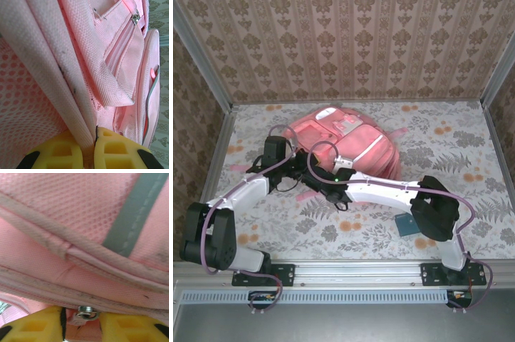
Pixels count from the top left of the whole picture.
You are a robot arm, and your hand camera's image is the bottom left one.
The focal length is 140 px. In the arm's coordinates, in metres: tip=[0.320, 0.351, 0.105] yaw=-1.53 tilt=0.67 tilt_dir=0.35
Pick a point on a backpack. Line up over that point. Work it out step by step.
Backpack: pixel (83, 254)
Where the gripper would land: (82, 309)
Error right in the picture: about 0.012 m
Error up in the picture: about 0.028 m
Picture right, in the arm's axes = (cos(yaw), sin(yaw)) = (cos(-1.53), sin(-1.53)) = (0.041, -0.999)
Picture up, in the arm's axes = (-sin(yaw), cos(yaw)) = (0.999, 0.041)
Move = error right * picture right + error up * picture up = 0.012 * (0.041, -0.999) + 0.028 * (0.999, 0.041) = (0.028, -0.011) m
Goal = tip + move = (0.320, 0.351) + (0.028, -0.011) = (0.348, 0.340) m
Length of the move = sqrt(0.028^2 + (-0.011)^2) = 0.030 m
Lined up before moving (within 0.02 m)? 0.030 >= 0.02, so no
